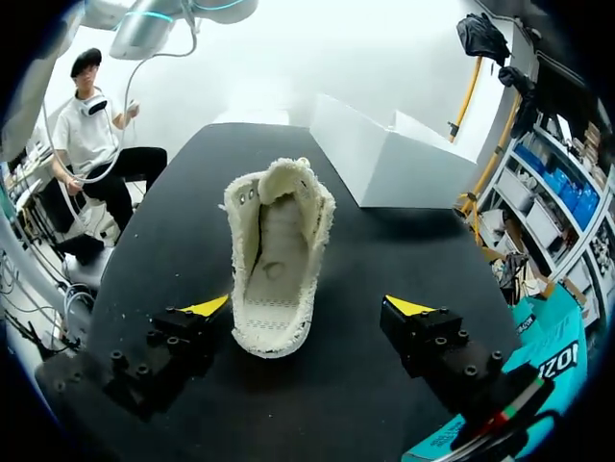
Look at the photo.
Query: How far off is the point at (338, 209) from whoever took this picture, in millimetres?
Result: 326
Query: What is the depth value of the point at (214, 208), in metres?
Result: 0.280
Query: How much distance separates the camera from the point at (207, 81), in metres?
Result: 0.978
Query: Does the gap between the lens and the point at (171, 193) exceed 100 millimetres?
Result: yes
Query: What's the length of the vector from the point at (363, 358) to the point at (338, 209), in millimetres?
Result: 227
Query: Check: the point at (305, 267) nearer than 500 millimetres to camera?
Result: yes
